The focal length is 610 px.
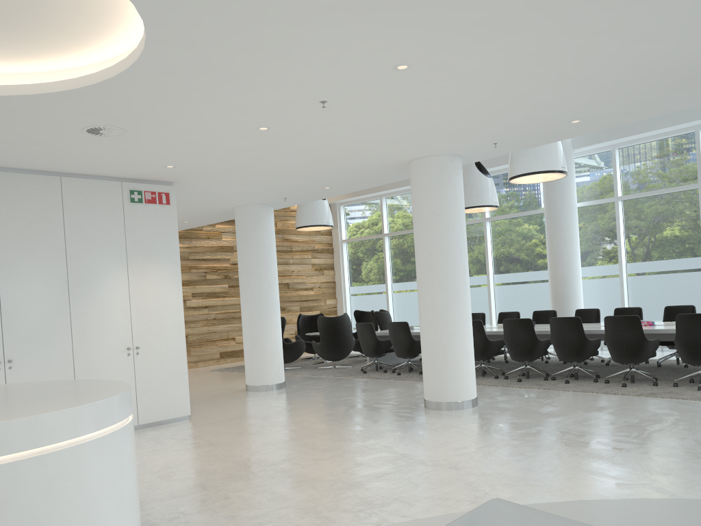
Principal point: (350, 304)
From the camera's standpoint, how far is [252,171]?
24.9ft

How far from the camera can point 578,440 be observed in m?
5.55

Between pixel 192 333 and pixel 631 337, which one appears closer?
pixel 631 337

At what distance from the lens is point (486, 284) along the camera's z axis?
49.6 ft

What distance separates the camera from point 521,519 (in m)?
0.35

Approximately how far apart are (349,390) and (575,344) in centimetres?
344

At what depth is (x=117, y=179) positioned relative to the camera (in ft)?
24.4

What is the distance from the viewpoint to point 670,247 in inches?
477

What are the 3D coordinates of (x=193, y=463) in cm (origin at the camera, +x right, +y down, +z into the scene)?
(-146, 147, 564)

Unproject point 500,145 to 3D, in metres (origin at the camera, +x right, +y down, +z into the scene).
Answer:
(1.75, -1.86, 7.08)

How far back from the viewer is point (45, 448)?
2820mm

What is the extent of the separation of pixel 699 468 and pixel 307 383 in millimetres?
6980

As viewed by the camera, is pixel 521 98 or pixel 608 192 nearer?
pixel 521 98

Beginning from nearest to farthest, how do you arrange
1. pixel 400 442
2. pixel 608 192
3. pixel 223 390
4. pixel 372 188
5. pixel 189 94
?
pixel 189 94 < pixel 400 442 < pixel 223 390 < pixel 608 192 < pixel 372 188

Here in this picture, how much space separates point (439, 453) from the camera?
543cm

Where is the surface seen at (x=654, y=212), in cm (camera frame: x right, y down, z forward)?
(616, -187, 1232)

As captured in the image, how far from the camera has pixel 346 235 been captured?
18069mm

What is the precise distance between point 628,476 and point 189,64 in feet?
14.1

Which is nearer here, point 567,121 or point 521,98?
point 521,98

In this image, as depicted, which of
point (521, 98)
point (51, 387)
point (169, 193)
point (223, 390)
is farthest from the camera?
point (223, 390)

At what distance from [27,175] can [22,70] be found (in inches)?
95.0

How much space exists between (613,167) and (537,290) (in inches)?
124

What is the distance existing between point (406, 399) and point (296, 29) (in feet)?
18.4
